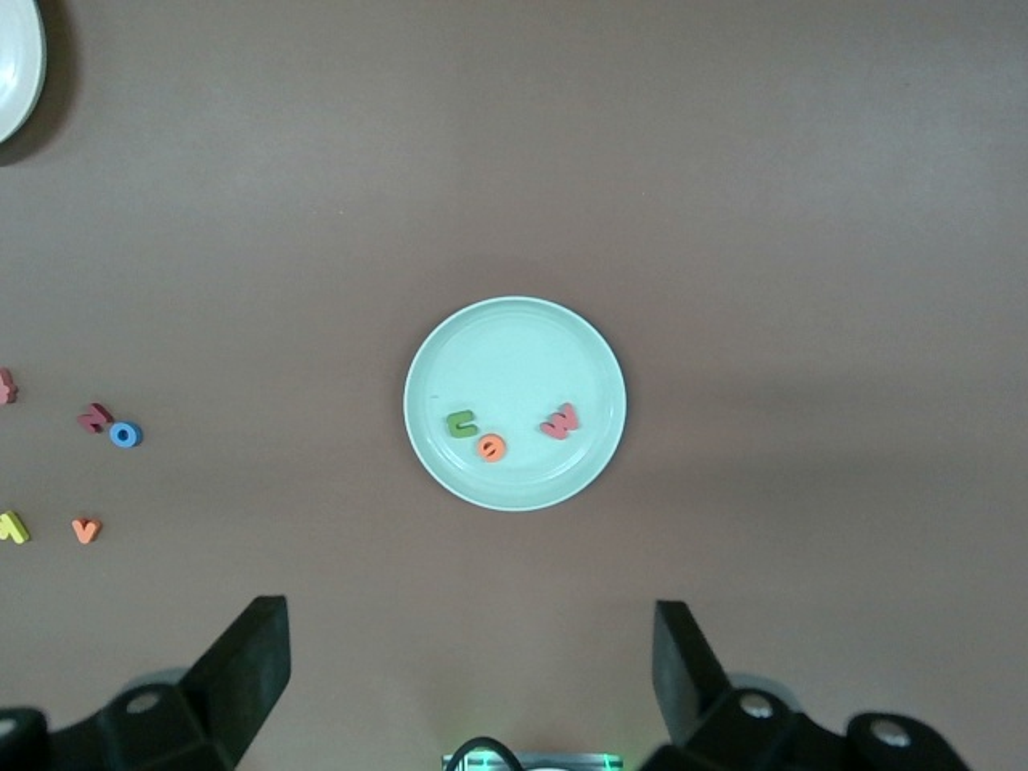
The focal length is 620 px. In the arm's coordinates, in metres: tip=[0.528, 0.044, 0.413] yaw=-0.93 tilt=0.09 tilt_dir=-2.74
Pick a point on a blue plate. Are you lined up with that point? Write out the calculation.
Blue plate: pixel (508, 360)
Spot straight below the gripper: (511, 360)
Offset right in the picture ≈ -0.003 m
Offset up in the picture ≈ 0.000 m
Picture right, in the arm's axes = (cos(yaw), sin(yaw)) = (cos(-0.93), sin(-0.93)) = (0.598, -0.802)
Picture up, in the arm's axes = (-sin(yaw), cos(yaw)) = (0.802, 0.598)
Move = offset right × picture right + offset up × picture up = -0.003 × (0.598, -0.802) + 0.000 × (0.802, 0.598) = (-0.002, 0.002) m
Target = tip + move = (0.528, 0.044) + (-0.002, 0.002) = (0.526, 0.046) m
Length of the move = √((-0.002)² + 0.002²) = 0.003 m
Lined up (within 0.02 m)? 0.003 < 0.02, so yes
